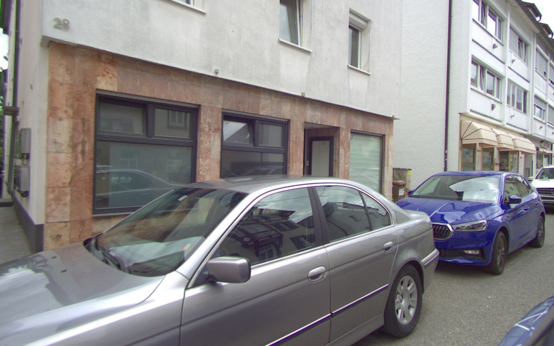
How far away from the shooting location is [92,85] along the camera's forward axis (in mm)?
4468

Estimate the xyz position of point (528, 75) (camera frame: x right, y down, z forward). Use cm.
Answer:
(1453, -545, 1916)

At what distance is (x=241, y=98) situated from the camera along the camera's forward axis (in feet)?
20.2

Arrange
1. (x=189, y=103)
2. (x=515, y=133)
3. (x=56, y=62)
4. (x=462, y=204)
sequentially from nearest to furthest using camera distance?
(x=56, y=62), (x=462, y=204), (x=189, y=103), (x=515, y=133)

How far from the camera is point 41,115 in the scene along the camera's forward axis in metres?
4.32

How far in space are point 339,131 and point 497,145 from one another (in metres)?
9.76

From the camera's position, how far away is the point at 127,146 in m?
4.97

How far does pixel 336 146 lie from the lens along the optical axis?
27.3 ft

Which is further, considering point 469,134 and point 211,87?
point 469,134

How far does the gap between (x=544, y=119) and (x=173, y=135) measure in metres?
24.6

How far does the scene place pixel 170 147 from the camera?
214 inches

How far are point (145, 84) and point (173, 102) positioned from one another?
1.90 ft

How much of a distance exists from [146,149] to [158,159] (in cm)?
26

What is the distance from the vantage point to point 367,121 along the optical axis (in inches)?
356

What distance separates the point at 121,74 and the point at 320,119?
450 centimetres

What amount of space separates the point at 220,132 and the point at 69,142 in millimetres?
2407

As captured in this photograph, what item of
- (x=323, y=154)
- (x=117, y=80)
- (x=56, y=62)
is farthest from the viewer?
(x=323, y=154)

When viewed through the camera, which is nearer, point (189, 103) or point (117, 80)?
point (117, 80)

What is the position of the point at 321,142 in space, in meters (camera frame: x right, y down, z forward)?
(1.22, -0.79, 8.89)

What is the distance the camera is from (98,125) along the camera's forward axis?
4.63 m

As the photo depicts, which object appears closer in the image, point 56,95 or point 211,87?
point 56,95

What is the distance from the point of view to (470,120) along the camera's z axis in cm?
1309

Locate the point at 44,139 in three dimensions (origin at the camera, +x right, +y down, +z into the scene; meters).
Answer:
(-3.19, -0.45, 4.34)
